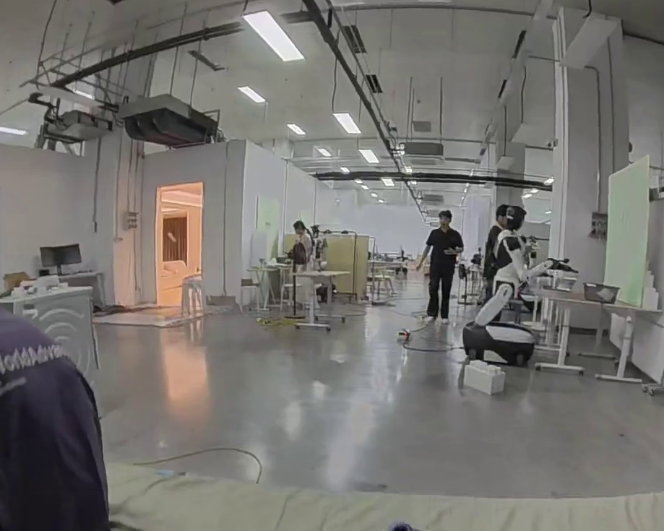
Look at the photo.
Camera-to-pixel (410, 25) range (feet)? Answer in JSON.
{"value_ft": 19.8}

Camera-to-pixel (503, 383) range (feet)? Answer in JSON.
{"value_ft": 9.5}

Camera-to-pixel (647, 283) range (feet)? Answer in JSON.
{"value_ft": 9.8}

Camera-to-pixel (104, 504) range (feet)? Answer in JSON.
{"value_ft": 1.9}

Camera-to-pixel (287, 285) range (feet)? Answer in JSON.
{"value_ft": 21.5}

